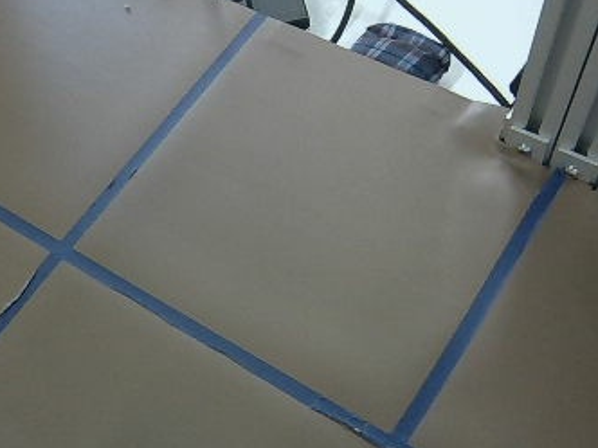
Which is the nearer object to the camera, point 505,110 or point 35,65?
point 505,110

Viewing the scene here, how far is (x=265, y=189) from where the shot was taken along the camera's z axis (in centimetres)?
55.1

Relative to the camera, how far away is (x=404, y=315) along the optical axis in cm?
50.1

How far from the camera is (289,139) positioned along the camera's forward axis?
0.571 meters

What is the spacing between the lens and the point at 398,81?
1.942ft

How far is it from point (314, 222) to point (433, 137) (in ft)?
0.333

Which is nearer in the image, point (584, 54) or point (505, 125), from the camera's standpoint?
point (584, 54)

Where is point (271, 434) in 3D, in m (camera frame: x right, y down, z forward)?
(-0.016, 0.119, 0.467)

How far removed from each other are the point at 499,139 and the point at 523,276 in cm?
10.0

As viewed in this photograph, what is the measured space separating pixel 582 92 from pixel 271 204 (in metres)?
0.197

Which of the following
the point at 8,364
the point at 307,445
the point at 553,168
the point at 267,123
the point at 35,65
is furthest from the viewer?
the point at 35,65

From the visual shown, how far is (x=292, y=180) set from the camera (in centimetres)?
55.4

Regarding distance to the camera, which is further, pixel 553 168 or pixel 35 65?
pixel 35 65

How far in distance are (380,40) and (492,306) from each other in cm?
26.5

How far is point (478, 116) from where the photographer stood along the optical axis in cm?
57.2

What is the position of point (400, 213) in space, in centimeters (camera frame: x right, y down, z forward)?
(6.4, -0.7, 53.7)

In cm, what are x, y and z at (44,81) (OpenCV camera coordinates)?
(-19.0, -10.6, 61.1)

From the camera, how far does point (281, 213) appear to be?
54.1 centimetres

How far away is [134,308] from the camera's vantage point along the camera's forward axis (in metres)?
0.511

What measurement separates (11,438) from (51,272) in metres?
0.109

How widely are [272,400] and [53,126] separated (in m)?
0.260

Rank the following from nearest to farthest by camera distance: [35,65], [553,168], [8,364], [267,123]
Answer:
[8,364]
[553,168]
[267,123]
[35,65]

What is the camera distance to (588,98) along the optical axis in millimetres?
485
